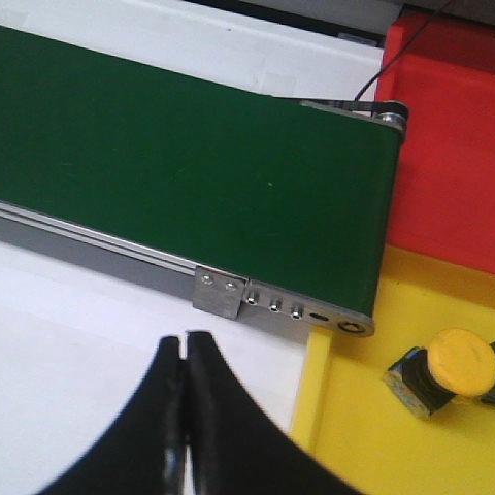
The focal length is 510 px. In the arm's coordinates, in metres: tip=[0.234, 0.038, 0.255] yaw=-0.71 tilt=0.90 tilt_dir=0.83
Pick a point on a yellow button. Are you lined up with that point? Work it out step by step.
Yellow button: at (463, 363)
Spot straight below the gripper: (180, 482)
Offset right in the image ≈ 0.157 m
Offset up in the image ≈ 0.052 m
Image right, in the arm's axes = (cos(yaw), sin(yaw)) = (cos(-0.71), sin(-0.71)) = (0.758, -0.652)
Image up, in the arm's axes = (-sin(yaw), cos(yaw)) = (0.652, 0.758)
Move = offset right · image right + offset up · image up = 0.157 · (0.758, -0.652) + 0.052 · (0.652, 0.758) = (0.153, -0.063) m
Target = tip + move = (0.234, 0.038) + (0.153, -0.063) = (0.387, -0.025) m
Length of the move = √(0.153² + (-0.063)²) = 0.165 m
Lined up (within 0.02 m)? 0.165 ≥ 0.02, so no
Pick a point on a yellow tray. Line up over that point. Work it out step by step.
Yellow tray: at (351, 422)
Spot straight below the gripper: (180, 482)
Offset right in the image ≈ 0.115 m
Offset up in the image ≈ 0.035 m
Image right, in the arm's axes = (cos(yaw), sin(yaw)) = (cos(-0.71), sin(-0.71)) = (0.758, -0.652)
Image up, in the arm's axes = (-sin(yaw), cos(yaw)) = (0.652, 0.758)
Move = offset right · image right + offset up · image up = 0.115 · (0.758, -0.652) + 0.035 · (0.652, 0.758) = (0.110, -0.048) m
Target = tip + move = (0.234, 0.038) + (0.110, -0.048) = (0.344, -0.010) m
Length of the move = √(0.110² + (-0.048)²) = 0.120 m
Already lined up (within 0.02 m)? 0.120 ≥ 0.02, so no
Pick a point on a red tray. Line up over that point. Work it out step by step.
Red tray: at (454, 200)
Spot straight below the gripper: (180, 482)
Offset right in the image ≈ 0.229 m
Offset up in the image ≈ 0.210 m
Image right, in the arm's axes = (cos(yaw), sin(yaw)) = (cos(-0.71), sin(-0.71)) = (0.758, -0.652)
Image up, in the arm's axes = (-sin(yaw), cos(yaw)) = (0.652, 0.758)
Move = offset right · image right + offset up · image up = 0.229 · (0.758, -0.652) + 0.210 · (0.652, 0.758) = (0.311, 0.010) m
Target = tip + move = (0.234, 0.038) + (0.311, 0.010) = (0.545, 0.048) m
Length of the move = √(0.311² + 0.010²) = 0.311 m
Already lined up (within 0.02 m)? 0.311 ≥ 0.02, so no
